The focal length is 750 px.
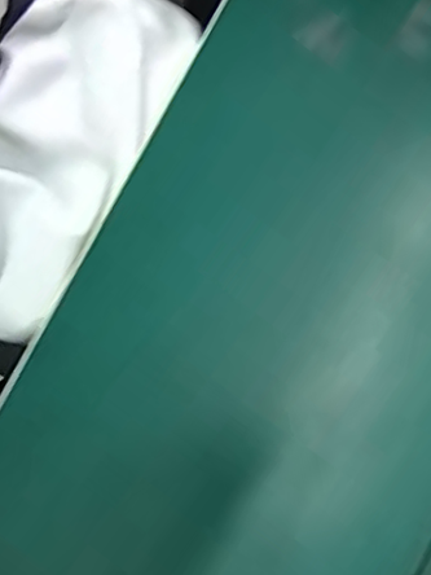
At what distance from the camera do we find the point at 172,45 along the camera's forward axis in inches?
19.53

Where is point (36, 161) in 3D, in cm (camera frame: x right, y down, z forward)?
(-9.9, -7.0, 42.7)

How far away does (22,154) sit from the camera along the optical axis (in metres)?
0.424

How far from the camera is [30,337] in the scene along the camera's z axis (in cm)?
43.0

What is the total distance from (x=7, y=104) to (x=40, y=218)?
0.065m

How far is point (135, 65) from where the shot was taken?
18.61 inches

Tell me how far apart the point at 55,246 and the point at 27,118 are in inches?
2.87

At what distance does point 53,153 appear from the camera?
1.417 feet

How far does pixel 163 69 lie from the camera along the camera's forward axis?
1.591 ft

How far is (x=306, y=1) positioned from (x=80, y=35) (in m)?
0.138

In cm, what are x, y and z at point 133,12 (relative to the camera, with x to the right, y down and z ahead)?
(-5.2, -17.4, 48.8)

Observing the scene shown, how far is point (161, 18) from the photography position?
510mm

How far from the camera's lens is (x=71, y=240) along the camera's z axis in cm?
43.0

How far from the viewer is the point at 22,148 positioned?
425mm

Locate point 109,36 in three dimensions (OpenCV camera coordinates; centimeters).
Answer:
(-6.5, -15.3, 46.8)

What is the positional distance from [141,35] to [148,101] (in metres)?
0.044
